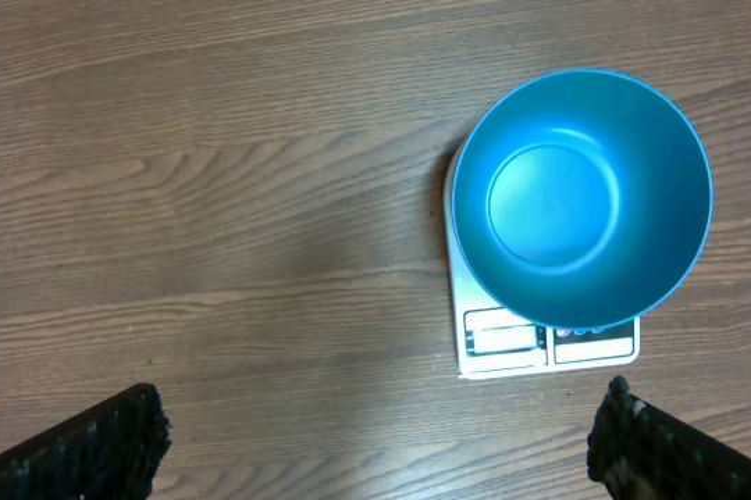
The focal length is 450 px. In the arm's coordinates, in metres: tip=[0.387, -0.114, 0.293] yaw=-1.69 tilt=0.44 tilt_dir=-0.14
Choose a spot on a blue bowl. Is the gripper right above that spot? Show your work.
Blue bowl: pixel (584, 181)
Spot straight below the gripper: (382, 283)
Error right in the image ≈ 0.159 m
Error up in the image ≈ 0.086 m
Image right, in the arm's axes = (cos(yaw), sin(yaw)) = (cos(-1.69), sin(-1.69)) = (-0.119, -0.993)
Image up, in the arm's axes = (-sin(yaw), cos(yaw)) = (0.993, -0.119)
Move = error right × image right + error up × image up = 0.159 × (-0.119, -0.993) + 0.086 × (0.993, -0.119) = (0.066, -0.168) m
Goal = tip + move = (0.387, -0.114) + (0.066, -0.168) = (0.453, -0.282) m
Length of the move = √(0.066² + (-0.168)²) = 0.180 m
Lined up (within 0.02 m)? 0.180 ≥ 0.02, so no
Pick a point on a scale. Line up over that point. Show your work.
Scale: pixel (506, 347)
Spot straight below the gripper: (382, 283)
Error right in the image ≈ 0.105 m
Error up in the image ≈ -0.053 m
Image right, in the arm's axes = (cos(yaw), sin(yaw)) = (cos(-1.69), sin(-1.69)) = (-0.119, -0.993)
Image up, in the arm's axes = (-sin(yaw), cos(yaw)) = (0.993, -0.119)
Move = error right × image right + error up × image up = 0.105 × (-0.119, -0.993) + (-0.053) × (0.993, -0.119) = (-0.065, -0.098) m
Goal = tip + move = (0.387, -0.114) + (-0.065, -0.098) = (0.322, -0.212) m
Length of the move = √((-0.065)² + (-0.098)²) = 0.118 m
Lined up to begin with (within 0.02 m)? 0.118 ≥ 0.02, so no
